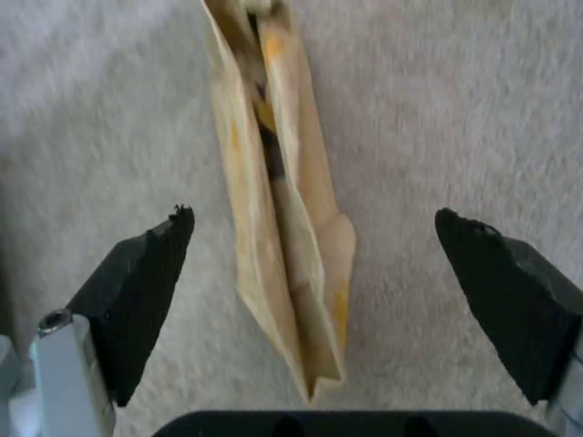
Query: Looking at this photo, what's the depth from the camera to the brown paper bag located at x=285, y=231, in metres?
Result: 0.168 metres
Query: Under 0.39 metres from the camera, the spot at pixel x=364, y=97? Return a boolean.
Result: True
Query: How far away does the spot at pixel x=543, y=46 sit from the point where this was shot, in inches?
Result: 7.4 inches
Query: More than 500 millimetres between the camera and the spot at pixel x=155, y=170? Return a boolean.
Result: False
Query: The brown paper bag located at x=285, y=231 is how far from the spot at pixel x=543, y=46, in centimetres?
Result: 18.7 centimetres
